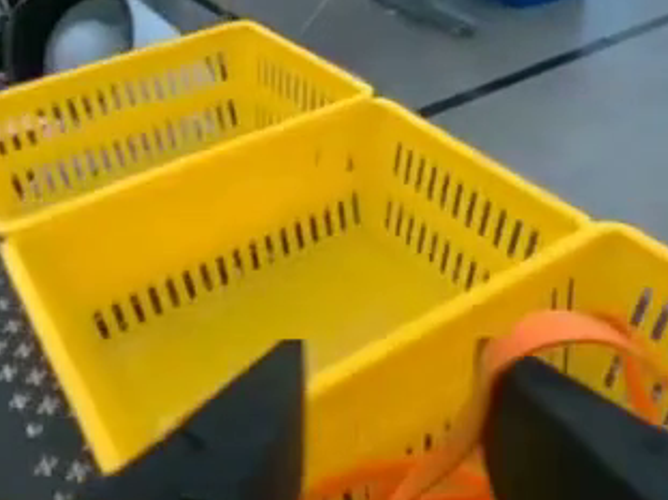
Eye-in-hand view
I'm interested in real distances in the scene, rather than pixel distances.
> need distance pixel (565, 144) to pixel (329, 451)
87.5 in
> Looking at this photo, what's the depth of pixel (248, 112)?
14.2 in
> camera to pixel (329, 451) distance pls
6.8 in
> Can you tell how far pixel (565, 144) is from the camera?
87.9 in
